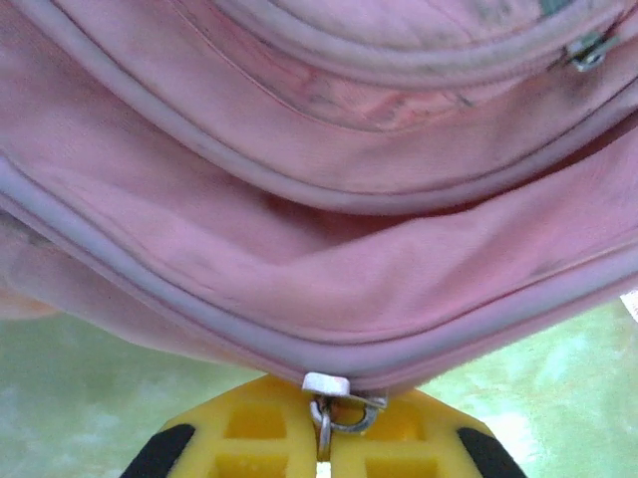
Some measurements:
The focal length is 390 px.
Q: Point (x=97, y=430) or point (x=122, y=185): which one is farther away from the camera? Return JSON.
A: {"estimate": "point (x=97, y=430)"}
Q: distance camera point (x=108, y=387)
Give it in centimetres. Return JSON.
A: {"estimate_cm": 13.6}
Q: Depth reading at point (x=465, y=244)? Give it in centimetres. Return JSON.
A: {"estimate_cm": 8.0}
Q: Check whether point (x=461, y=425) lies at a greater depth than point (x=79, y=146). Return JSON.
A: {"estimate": false}
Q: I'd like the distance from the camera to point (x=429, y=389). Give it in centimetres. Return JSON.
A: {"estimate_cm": 14.8}
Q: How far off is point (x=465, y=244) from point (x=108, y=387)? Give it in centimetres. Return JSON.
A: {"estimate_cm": 12.8}
